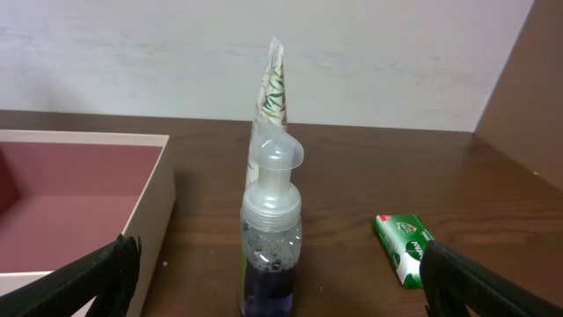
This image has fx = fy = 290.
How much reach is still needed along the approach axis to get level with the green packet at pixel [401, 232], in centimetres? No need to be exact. roughly 19 cm
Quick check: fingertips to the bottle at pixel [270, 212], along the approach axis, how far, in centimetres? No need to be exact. roughly 8 cm
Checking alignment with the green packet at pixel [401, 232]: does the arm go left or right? right
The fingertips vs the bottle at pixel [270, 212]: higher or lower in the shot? lower
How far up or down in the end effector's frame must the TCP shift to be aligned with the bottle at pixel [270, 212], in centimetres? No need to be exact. down 4 cm
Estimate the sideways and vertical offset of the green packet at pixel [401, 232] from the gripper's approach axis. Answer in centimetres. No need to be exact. right 14 cm; down 14 cm
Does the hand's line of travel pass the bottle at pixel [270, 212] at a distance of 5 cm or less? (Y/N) Y
